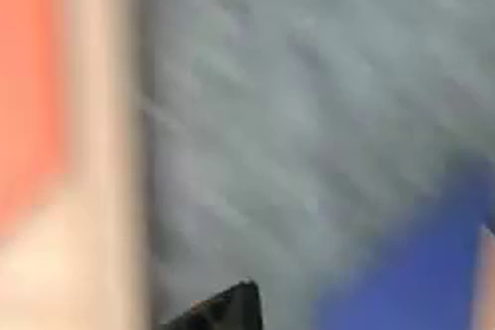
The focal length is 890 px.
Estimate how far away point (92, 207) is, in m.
0.174
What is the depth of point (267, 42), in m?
0.179
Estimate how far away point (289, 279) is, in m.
0.184
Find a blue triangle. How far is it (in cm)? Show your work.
Pixel: (400, 321)
Opposite edges: (328, 298), (470, 314)
Span in pixels = √((470 − 328)² + (314 − 298)²) = 143 px
Real span ≈ 2.9 cm
Distance = focal length × real span / span in pixels = 890 × 2.9 / 143 = 18.0 cm
